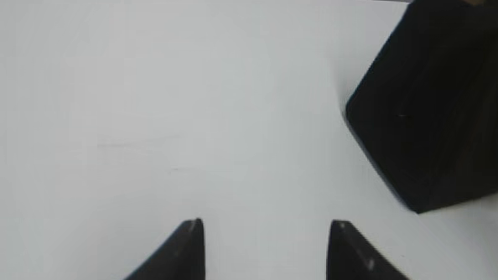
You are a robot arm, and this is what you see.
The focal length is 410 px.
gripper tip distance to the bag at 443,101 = 12 inches.
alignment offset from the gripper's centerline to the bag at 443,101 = Right 6 inches, then down 1 inch.
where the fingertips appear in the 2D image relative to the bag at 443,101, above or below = Below.
